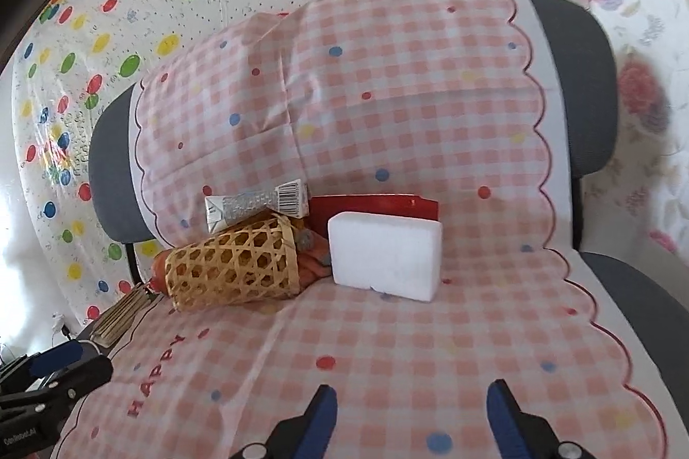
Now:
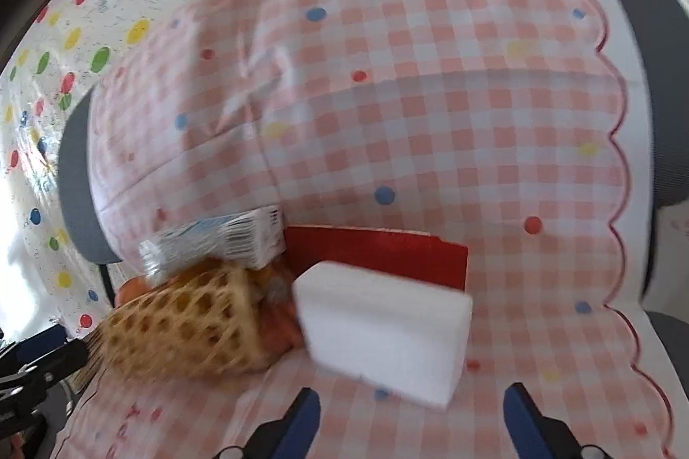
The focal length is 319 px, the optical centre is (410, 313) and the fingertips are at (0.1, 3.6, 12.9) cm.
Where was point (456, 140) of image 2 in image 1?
[428, 137]
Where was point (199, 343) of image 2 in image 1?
[252, 268]
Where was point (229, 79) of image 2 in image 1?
[273, 91]
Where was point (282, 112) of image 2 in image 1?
[313, 118]
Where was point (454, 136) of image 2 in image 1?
[427, 135]
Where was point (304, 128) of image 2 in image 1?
[328, 129]
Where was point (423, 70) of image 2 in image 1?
[407, 92]
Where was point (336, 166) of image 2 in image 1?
[349, 155]
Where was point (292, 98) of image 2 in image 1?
[320, 108]
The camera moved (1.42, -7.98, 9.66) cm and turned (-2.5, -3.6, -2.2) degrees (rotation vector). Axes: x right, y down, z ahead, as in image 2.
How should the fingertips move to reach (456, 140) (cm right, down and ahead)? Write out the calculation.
In image 1: (428, 137)
Lens distortion: too large to triangulate
Estimated depth ≈ 19.8 cm
Right of the camera ≈ 3.2 cm
Down from the camera ≈ -12.1 cm
From the fingertips = (right, down, depth) - fingertips = (3.2, -12.1, 19.8) - (0.1, 3.6, 12.9) = (3.1, -15.7, 6.9) cm
Between the fingers? no
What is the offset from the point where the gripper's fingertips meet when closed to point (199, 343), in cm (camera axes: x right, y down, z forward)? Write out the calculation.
In image 1: (252, 268)
Lens distortion: too large to triangulate
Estimated depth ≈ 17.7 cm
Right of the camera ≈ -13.9 cm
Down from the camera ≈ 2.0 cm
From the fingertips = (right, down, depth) - fingertips = (-13.9, 2.0, 17.7) - (0.1, 3.6, 12.9) = (-14.0, -1.6, 4.8) cm
Between the fingers? no
